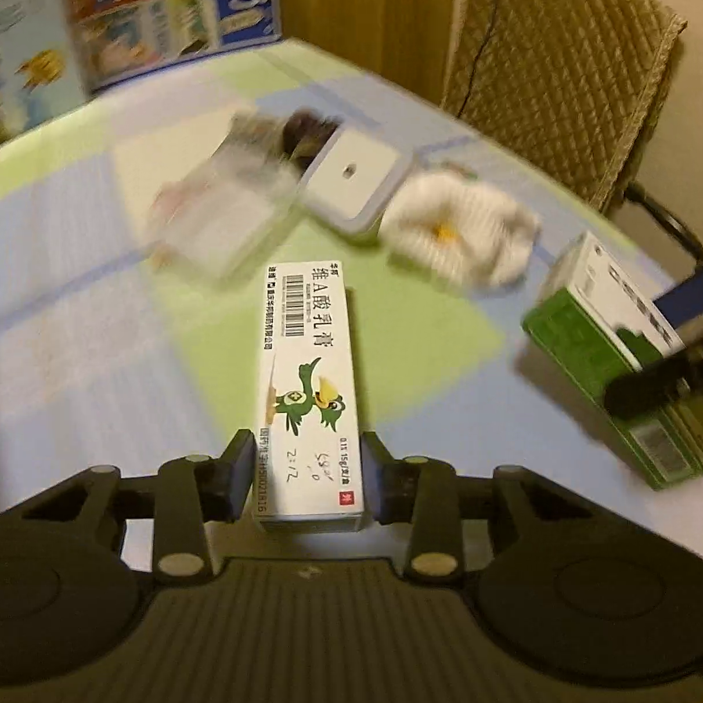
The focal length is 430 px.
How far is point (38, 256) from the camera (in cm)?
27.1
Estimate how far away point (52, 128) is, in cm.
40.7
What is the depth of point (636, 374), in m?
0.132
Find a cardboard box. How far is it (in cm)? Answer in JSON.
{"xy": [308, 474], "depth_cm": 13.9}
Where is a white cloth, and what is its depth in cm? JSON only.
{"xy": [453, 225], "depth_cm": 21.8}
